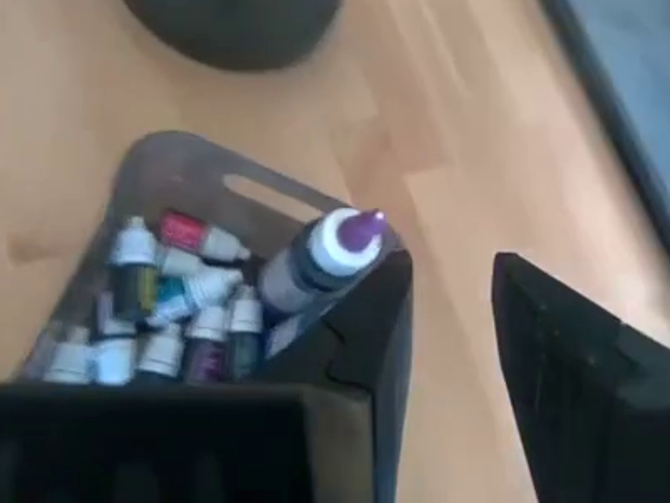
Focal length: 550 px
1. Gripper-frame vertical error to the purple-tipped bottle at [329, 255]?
Down 0.048 m.
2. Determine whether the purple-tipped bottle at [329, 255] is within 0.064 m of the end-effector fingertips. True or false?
False.
